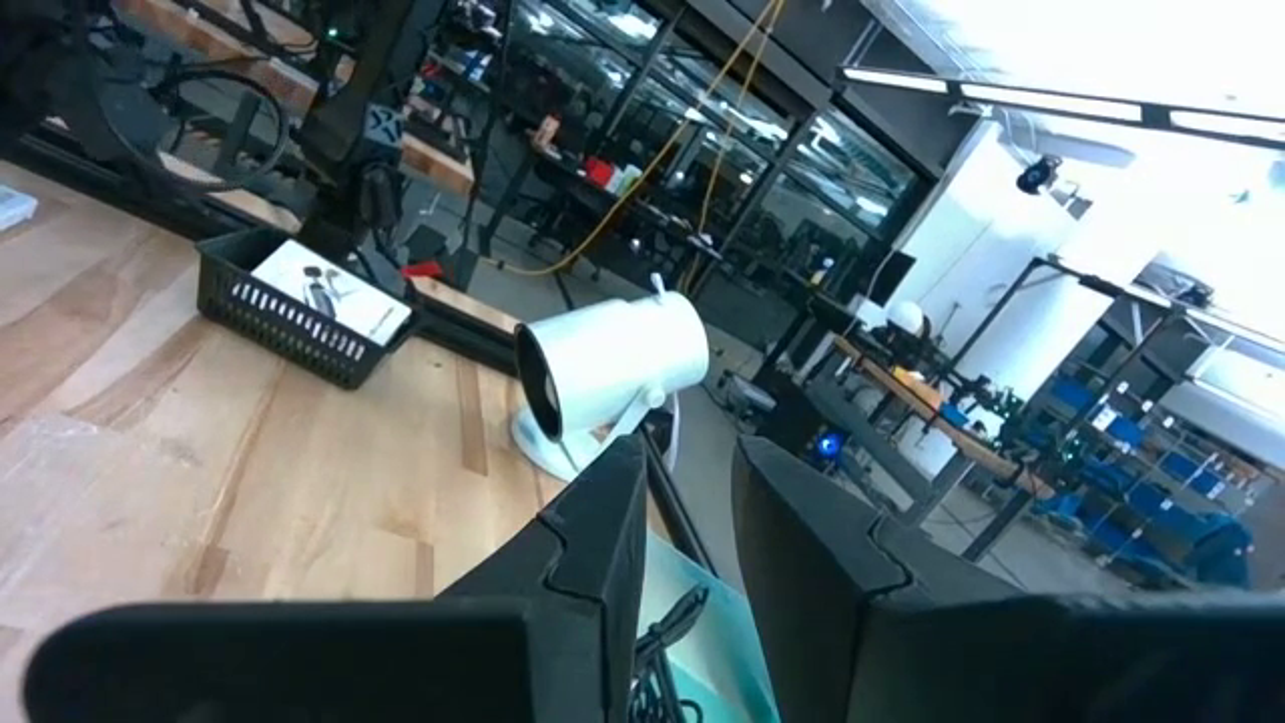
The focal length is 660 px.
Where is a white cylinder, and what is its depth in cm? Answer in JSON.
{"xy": [613, 350], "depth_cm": 54.8}
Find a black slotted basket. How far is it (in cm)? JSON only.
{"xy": [255, 310], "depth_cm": 47.2}
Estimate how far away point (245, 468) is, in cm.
38.0
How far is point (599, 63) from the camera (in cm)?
386.2
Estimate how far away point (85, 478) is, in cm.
31.7
